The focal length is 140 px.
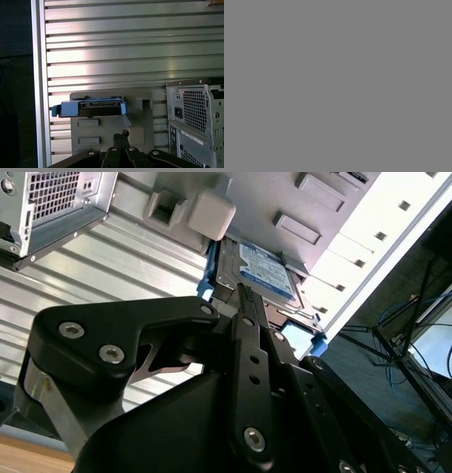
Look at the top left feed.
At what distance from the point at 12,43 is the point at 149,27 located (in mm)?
1312

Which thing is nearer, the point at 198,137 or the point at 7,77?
the point at 198,137

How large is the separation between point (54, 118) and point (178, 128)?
309 mm

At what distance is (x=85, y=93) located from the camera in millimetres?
367

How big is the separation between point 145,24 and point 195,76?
199 mm

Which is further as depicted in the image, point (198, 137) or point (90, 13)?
point (90, 13)

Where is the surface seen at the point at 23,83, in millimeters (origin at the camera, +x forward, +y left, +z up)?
(1182, 762, 18)

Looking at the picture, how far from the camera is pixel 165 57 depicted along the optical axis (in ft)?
1.237

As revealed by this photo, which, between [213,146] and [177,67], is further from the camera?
[177,67]

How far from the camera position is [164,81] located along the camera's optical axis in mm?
375

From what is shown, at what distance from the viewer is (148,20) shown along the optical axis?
37.8 cm

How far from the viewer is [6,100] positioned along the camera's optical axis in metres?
1.175

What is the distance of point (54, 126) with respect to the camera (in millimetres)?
369

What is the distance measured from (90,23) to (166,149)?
399 mm

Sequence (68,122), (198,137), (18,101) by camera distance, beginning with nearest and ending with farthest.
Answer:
(198,137)
(68,122)
(18,101)

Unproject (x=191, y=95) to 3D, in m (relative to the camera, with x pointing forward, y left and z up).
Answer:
(0.277, -0.159, -0.020)

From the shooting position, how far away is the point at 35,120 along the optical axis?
3.843 feet

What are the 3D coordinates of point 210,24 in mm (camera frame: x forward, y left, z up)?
(380, -275, 169)

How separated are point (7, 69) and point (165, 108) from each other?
134.5cm

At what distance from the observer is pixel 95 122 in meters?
0.353

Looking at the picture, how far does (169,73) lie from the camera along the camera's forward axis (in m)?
0.376

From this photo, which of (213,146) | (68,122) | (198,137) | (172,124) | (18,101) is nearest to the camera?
(213,146)

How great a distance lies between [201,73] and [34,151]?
1.343 metres
